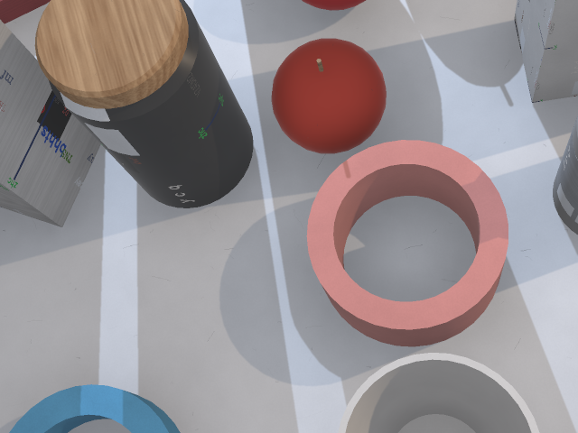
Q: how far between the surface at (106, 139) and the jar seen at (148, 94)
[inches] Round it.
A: 2
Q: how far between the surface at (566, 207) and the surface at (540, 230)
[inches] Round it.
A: 1
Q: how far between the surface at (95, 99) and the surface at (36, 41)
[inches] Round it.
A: 2
